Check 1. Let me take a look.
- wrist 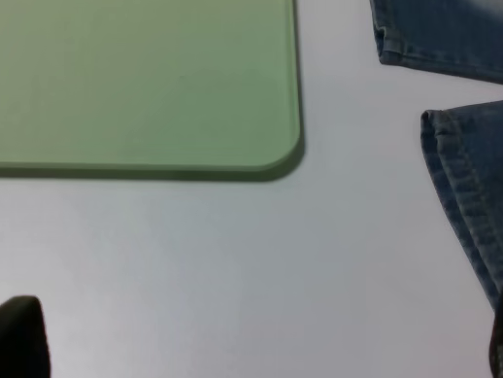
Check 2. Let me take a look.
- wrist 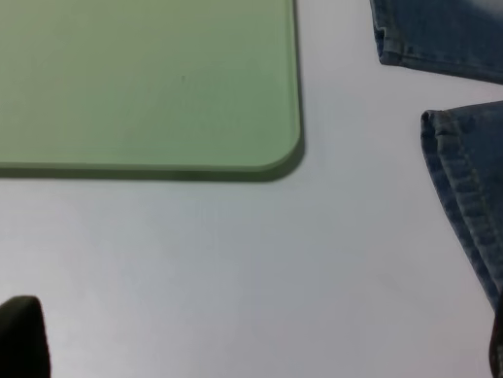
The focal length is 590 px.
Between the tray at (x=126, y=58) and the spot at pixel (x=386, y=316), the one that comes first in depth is the spot at pixel (x=386, y=316).
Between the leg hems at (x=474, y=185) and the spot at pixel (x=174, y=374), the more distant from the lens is the leg hems at (x=474, y=185).
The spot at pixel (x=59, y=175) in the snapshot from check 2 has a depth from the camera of 14.4 in.
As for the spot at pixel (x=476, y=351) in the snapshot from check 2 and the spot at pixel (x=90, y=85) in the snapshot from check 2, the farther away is the spot at pixel (x=90, y=85) in the snapshot from check 2.
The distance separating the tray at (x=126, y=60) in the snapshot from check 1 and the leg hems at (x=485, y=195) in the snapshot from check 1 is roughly 9.9 in.
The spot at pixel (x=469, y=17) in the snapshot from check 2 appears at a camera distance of 17.0 in.
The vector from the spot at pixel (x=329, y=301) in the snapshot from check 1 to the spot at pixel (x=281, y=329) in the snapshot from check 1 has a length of 1.2 in.
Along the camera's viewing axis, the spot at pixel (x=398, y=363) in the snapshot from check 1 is 12.4 in out.
